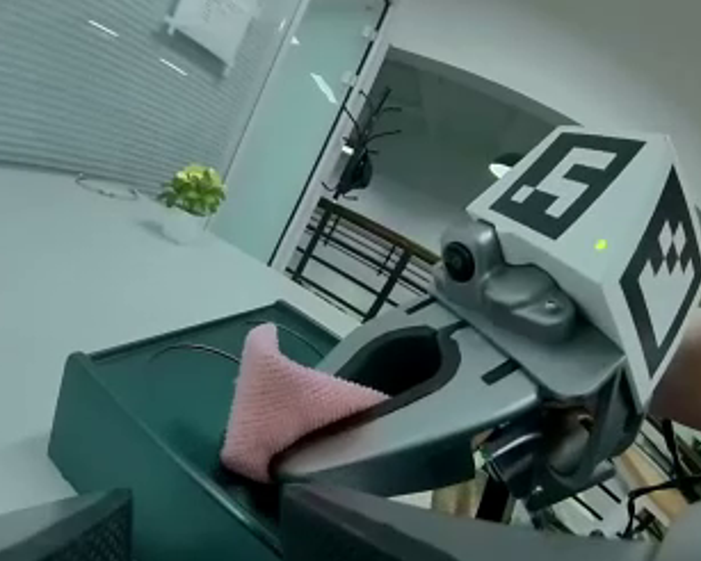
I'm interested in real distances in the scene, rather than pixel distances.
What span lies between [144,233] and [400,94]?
367.0 centimetres

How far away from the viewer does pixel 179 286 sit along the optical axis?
42.4cm

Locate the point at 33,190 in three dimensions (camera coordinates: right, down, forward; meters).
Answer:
(-0.570, -0.199, 0.461)

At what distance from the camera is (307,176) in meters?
2.291

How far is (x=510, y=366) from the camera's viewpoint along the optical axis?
0.127m

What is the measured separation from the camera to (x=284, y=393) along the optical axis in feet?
0.385

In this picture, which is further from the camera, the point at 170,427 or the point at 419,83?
the point at 419,83

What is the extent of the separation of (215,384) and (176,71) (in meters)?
1.086

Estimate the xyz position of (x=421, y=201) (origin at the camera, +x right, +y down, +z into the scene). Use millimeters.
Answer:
(880, -951, 4491)

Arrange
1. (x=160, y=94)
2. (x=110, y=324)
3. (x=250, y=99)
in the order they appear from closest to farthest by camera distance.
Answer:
1. (x=110, y=324)
2. (x=160, y=94)
3. (x=250, y=99)

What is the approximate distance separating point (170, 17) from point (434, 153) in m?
3.805

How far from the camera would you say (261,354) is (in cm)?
11.6

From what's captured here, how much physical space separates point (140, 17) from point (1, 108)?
0.440m

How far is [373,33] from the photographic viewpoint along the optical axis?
2.105 metres

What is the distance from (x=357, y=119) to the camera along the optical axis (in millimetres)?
2253

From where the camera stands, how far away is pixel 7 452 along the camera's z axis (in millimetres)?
103

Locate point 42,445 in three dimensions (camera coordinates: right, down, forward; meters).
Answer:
(-0.159, 0.091, 0.122)

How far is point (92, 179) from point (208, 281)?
61.4 centimetres

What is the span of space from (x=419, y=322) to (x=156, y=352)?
13.6 centimetres

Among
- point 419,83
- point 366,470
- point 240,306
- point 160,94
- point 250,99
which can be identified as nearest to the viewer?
point 366,470

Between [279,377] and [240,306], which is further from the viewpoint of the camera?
[240,306]

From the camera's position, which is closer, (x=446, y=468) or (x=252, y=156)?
(x=446, y=468)

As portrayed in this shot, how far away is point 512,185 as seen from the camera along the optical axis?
158 millimetres
